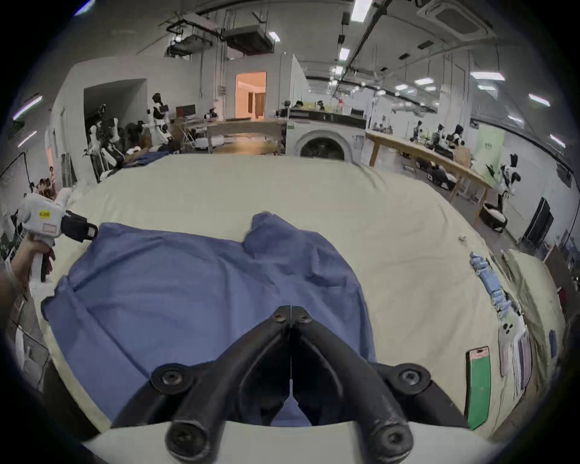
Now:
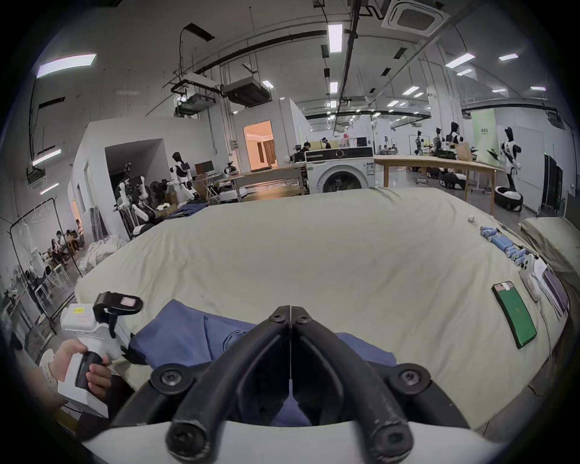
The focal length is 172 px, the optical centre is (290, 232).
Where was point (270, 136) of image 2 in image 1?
[263, 88]
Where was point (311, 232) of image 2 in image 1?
[258, 210]
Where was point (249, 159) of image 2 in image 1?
[235, 107]
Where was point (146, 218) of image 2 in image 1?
[114, 163]
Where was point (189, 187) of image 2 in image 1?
[165, 130]
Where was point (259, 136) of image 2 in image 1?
[251, 85]
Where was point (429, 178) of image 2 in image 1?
[417, 168]
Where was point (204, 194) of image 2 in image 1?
[179, 138]
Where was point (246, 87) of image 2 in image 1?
[249, 35]
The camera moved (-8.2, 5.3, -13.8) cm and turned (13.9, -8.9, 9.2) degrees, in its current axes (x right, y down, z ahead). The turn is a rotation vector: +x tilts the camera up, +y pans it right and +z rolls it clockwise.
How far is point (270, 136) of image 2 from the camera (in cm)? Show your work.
Same point in image 1: (263, 88)
Lens distortion: too large to triangulate
Depth by eye: about 605.6 cm
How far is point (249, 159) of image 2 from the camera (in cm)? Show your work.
Same point in image 1: (235, 107)
Lens distortion: too large to triangulate
Depth by eye: about 620.8 cm
